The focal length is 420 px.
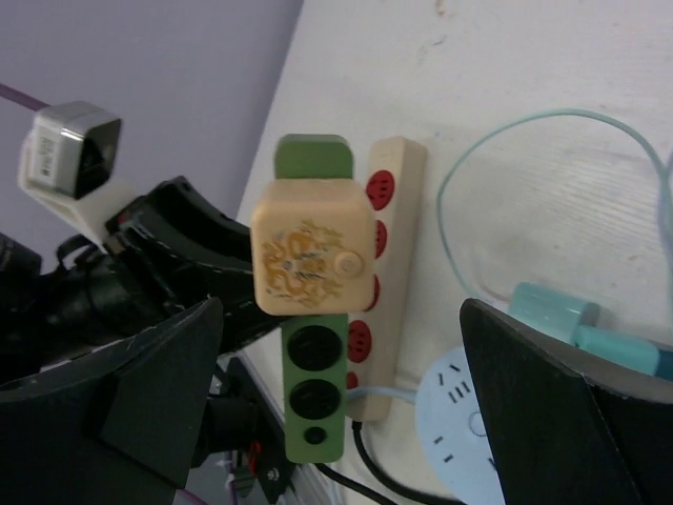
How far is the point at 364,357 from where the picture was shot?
351mm

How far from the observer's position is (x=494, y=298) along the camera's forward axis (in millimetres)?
296

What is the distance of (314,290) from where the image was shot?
0.625 ft

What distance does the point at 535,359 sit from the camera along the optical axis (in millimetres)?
92

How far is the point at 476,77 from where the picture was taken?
1.105 ft

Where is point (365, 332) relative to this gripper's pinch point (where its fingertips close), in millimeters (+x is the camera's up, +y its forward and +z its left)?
(-45, 203, -19)

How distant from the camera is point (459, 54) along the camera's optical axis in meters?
0.355

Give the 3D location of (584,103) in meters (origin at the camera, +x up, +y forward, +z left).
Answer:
(0.101, 0.266, -0.156)

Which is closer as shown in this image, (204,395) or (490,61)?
(204,395)

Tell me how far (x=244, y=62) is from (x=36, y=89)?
275 millimetres

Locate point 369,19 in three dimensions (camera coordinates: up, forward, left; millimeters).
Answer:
(273, 467, -28)

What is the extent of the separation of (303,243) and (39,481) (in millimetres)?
128

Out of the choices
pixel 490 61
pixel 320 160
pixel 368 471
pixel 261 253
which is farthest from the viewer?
pixel 368 471

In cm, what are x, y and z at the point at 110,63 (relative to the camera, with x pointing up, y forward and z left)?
(25.8, 54.0, 30.9)

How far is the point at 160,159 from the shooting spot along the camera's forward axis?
61.7 cm

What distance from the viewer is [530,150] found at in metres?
0.291

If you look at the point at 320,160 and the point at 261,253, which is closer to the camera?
the point at 261,253

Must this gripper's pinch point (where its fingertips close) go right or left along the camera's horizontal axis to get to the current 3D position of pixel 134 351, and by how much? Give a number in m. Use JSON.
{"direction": "left", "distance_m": 0.048}

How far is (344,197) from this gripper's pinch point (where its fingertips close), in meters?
0.061

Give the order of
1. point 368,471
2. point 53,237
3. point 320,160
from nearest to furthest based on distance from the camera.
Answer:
point 320,160 → point 368,471 → point 53,237

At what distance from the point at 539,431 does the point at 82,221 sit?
0.742ft

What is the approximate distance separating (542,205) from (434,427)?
16.8 cm

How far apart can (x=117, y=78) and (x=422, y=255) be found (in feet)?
1.587

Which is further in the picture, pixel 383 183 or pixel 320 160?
pixel 383 183

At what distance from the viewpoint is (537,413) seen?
9.1 centimetres

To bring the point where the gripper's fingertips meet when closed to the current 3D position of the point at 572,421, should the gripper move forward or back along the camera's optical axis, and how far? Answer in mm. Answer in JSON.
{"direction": "back", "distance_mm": 72}

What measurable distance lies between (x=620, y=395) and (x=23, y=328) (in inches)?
12.04
